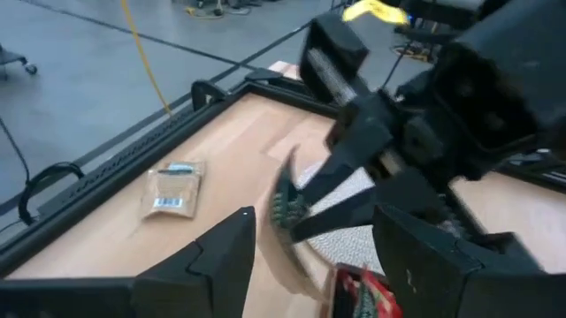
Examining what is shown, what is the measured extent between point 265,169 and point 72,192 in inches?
9.43

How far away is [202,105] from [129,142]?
1.42 m

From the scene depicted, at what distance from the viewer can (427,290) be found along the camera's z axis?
0.235 ft

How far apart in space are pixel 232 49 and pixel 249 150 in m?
2.77

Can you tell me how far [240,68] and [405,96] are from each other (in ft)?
8.59

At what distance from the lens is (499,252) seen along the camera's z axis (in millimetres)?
126

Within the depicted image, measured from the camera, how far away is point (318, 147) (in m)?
0.46

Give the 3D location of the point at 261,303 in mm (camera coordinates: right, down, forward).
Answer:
(-23, 135, 273)

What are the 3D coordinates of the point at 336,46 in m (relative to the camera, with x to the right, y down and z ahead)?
(0.029, -0.065, 0.160)

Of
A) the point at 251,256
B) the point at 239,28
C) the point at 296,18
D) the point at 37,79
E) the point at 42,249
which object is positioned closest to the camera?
the point at 251,256

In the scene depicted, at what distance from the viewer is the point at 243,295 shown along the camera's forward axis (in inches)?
3.45

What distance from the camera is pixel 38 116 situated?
183.2 centimetres

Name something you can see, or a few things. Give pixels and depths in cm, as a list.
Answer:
- tan sachet (174, 188): 36.5 cm

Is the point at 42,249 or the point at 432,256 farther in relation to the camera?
the point at 42,249

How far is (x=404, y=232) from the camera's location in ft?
0.27

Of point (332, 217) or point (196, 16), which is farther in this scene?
point (196, 16)

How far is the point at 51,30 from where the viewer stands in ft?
9.46

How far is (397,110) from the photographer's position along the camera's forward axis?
14.9 centimetres
